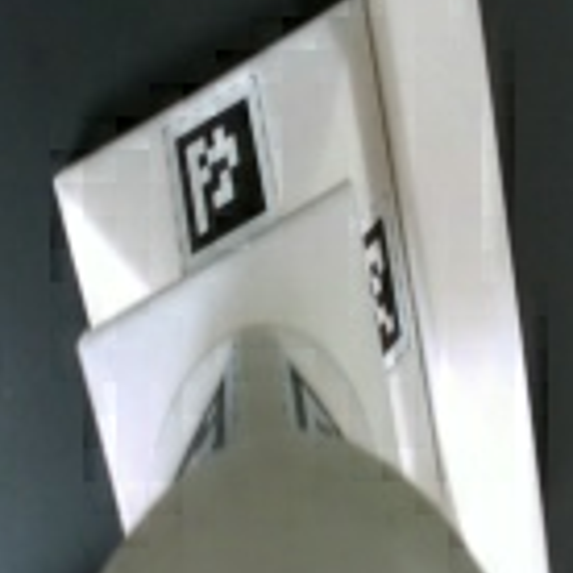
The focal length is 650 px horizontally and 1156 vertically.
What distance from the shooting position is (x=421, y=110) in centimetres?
15.6

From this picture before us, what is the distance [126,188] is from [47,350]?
4.0cm

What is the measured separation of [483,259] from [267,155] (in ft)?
0.183

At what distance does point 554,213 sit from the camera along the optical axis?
0.192 metres

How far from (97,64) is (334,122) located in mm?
65

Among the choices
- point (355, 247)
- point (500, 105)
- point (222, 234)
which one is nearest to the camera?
point (355, 247)

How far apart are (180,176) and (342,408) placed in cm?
6.4

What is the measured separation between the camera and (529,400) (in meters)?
0.199

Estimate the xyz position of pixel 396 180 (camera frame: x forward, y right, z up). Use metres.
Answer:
(0.172, 0.029, 0.016)

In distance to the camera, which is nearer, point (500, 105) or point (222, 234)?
point (222, 234)

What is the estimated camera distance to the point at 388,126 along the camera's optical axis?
0.171m

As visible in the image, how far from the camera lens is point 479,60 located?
6.08 inches

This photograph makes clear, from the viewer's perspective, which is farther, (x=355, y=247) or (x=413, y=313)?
(x=413, y=313)

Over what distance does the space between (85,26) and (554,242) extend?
137mm

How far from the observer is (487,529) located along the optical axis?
173mm

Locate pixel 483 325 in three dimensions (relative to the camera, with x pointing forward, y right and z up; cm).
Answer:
(16.4, 5.0, -0.6)

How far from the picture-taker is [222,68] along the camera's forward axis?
0.594 feet

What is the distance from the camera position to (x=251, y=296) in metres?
0.127

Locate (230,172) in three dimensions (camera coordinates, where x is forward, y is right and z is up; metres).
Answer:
(0.169, -0.014, 0.016)

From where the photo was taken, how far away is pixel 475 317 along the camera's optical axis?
0.164 meters

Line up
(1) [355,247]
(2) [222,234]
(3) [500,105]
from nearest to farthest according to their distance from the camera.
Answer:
(1) [355,247], (2) [222,234], (3) [500,105]

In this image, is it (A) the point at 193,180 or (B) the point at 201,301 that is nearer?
(B) the point at 201,301

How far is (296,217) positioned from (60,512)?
0.108 meters
